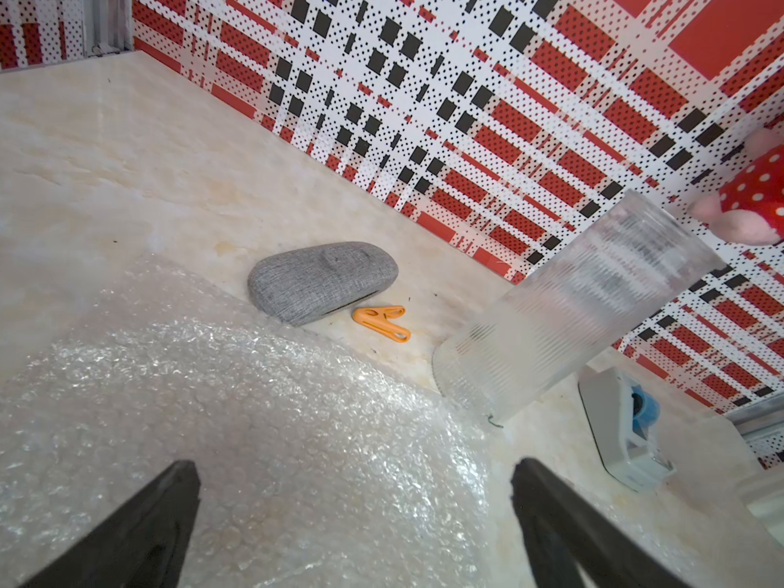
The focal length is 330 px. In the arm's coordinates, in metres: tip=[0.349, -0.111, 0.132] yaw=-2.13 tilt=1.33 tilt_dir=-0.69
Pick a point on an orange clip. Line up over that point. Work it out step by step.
Orange clip: at (372, 317)
Where the gripper would land: (243, 560)
Offset right in the image: about 0.077 m
Offset up in the image: about 0.177 m
Image right, in the arm's axes = (cos(yaw), sin(yaw)) = (cos(-2.13), sin(-2.13)) = (-0.531, -0.848)
Image up, in the arm's axes = (-sin(yaw), cos(yaw)) = (0.848, -0.531)
Move = offset right * image right + offset up * image up = 0.077 * (-0.531, -0.848) + 0.177 * (0.848, -0.531) = (0.109, -0.159) m
Goal = tip + move = (0.349, -0.111) + (0.109, -0.159) = (0.458, -0.270) m
Distance to move = sqrt(0.109^2 + (-0.159)^2) = 0.193 m
Lined up before the move (within 0.02 m)? 0.193 >= 0.02, so no
